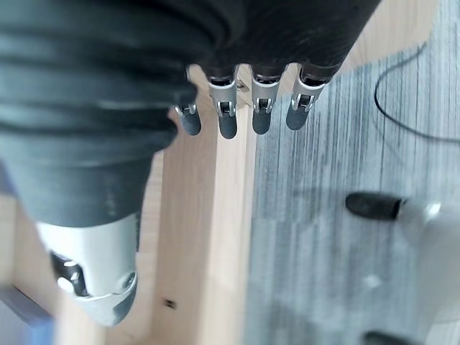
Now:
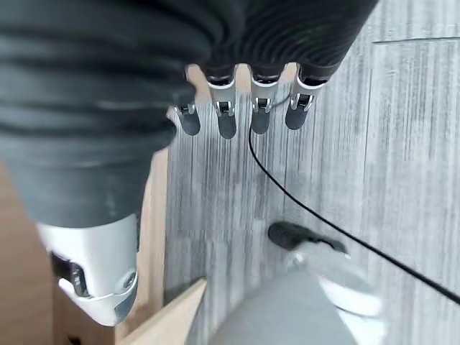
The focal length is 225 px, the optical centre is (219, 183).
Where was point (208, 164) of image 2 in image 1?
[295, 148]
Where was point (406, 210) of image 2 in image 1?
out of view
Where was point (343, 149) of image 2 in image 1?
[454, 124]
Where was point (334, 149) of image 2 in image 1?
[443, 123]
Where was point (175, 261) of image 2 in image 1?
[259, 241]
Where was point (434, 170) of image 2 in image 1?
out of view
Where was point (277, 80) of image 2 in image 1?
on the gripper
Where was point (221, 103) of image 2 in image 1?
on the gripper
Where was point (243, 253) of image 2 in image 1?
[332, 235]
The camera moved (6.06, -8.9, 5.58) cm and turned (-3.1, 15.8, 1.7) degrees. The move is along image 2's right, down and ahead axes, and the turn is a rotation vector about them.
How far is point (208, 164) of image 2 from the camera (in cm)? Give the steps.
Match in image 1: (295, 148)
Lens distortion: small
With the camera's turn undone = (295, 148) rotated by (3.1, -15.8, -1.7) degrees = (229, 136)
Parallax in y = 136 - 164 = -28 px
Pixels from centre = 136 - 183 = -47 px
Depth = (focal length * move down - pixels from centre * move ahead) / parallax = (225 * (-8.9) - (-47) * 5.58) / (-28) = (-2002.5 - (-262.26)) / (-28) = -1740.24 / (-28) = 62.2 cm
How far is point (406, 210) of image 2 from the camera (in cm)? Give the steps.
Match in image 1: out of view, so can't triangulate
Estimated depth ~ 48.0 cm
